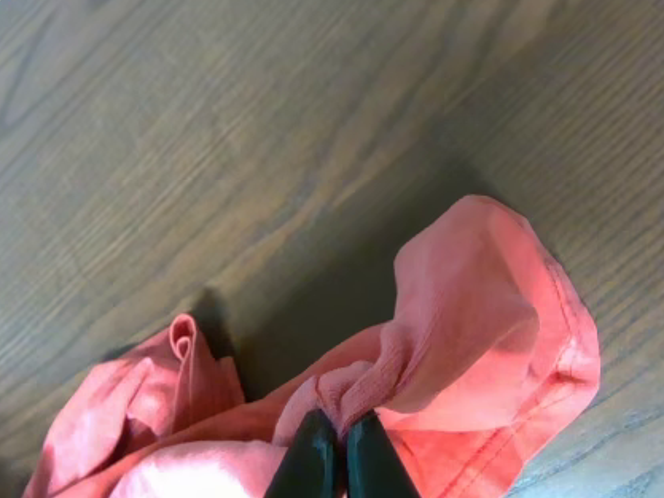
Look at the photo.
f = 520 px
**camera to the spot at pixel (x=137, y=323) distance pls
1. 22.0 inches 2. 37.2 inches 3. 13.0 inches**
3

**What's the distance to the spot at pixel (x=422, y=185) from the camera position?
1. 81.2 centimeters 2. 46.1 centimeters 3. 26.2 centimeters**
3

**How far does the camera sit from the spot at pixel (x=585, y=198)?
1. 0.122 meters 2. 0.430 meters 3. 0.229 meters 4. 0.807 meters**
3

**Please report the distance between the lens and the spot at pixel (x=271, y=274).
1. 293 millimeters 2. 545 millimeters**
1

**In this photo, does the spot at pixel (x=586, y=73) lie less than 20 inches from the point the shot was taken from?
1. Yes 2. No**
1

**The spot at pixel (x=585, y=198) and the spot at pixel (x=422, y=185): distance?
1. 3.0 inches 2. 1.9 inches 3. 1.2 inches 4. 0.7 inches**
1

